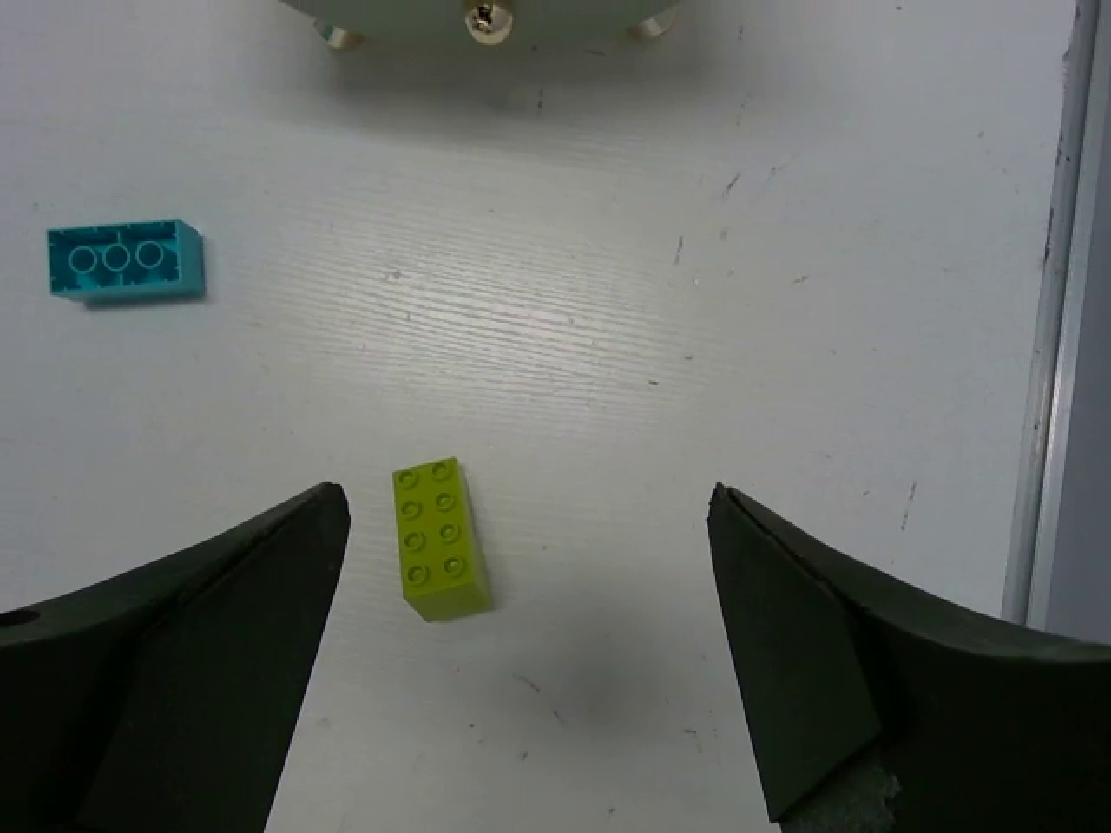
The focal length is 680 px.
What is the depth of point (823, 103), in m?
0.345
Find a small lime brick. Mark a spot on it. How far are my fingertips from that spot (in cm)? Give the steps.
Where the fingertips would meet: pixel (527, 502), depth: about 14.9 cm
Small lime brick: pixel (445, 585), depth: about 29.1 cm
Forward = object depth - fingertip depth = 29.1 - 14.9 = 14.2 cm
Right of the fingertips: about -4.1 cm
Down from the fingertips: about 5.1 cm
Straight-line distance = sqrt(forward^2 + right^2 + down^2) = sqrt(14.2^2 + (-4.1)^2 + 5.1^2) = 15.6 cm
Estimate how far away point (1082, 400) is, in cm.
34.5
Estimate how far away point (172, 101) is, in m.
0.344
